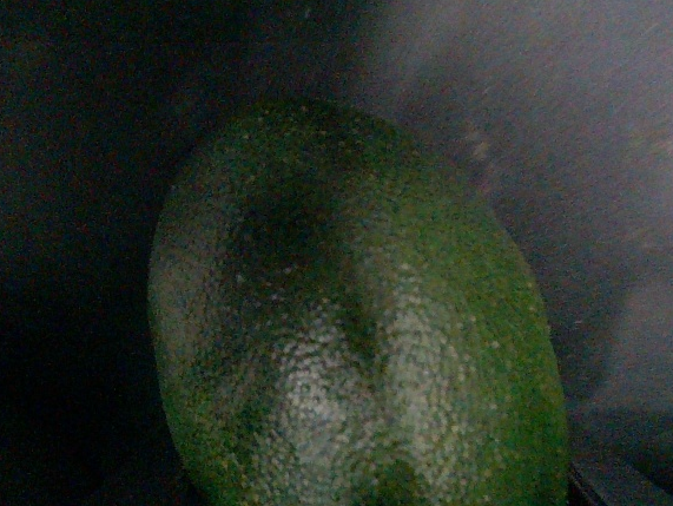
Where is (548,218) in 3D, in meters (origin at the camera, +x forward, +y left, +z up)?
(0.092, -0.041, 0.007)

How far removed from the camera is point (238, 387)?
59mm

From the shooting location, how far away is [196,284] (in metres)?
0.064

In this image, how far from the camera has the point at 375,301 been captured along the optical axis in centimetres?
5.7

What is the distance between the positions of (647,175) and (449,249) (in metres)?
0.053

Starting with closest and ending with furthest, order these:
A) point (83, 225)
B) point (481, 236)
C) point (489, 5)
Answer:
1. point (481, 236)
2. point (489, 5)
3. point (83, 225)

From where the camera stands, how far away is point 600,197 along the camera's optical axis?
89 mm

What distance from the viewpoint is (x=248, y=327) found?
0.196 feet

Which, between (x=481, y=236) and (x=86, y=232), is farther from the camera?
(x=86, y=232)

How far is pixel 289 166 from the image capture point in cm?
6.2

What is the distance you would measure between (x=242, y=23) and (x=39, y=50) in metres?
0.049

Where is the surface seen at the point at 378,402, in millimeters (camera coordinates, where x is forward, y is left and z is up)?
(55, -5, -18)

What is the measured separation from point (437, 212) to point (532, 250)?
0.043 metres

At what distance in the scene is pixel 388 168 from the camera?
0.062m

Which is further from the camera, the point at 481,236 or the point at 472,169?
the point at 472,169

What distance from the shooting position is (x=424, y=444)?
5.4cm

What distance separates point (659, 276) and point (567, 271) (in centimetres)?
1.7

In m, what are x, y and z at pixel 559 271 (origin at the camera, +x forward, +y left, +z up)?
(0.095, -0.045, -0.004)

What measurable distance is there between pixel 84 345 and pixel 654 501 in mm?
130

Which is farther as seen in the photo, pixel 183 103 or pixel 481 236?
pixel 183 103

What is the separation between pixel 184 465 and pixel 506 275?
52 millimetres

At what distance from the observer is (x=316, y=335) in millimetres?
57

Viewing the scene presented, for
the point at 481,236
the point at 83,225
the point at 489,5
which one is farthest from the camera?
the point at 83,225
